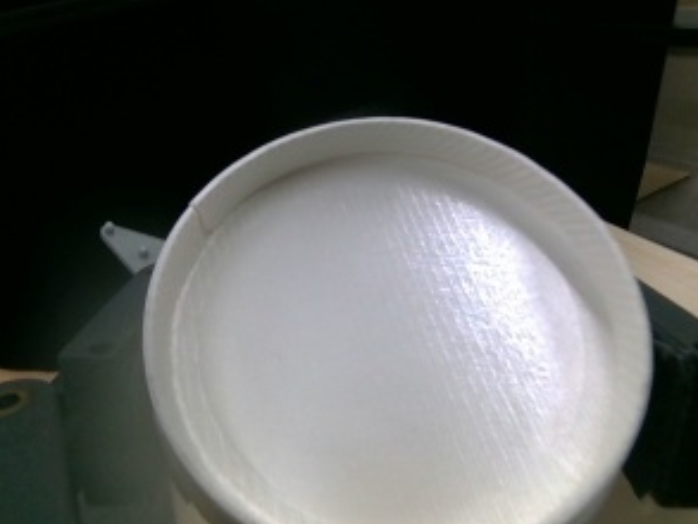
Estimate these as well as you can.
In this image, the depth of the surface at (653, 370) is roughly 74 millimeters.
The surface at (203, 339) has a depth from the camera of 78 millimeters.
Between the surface at (53, 263) and the surface at (684, 13), the one that comes first in depth is the surface at (53, 263).
The picture puts the surface at (520, 434) at a depth of 73 millimeters.
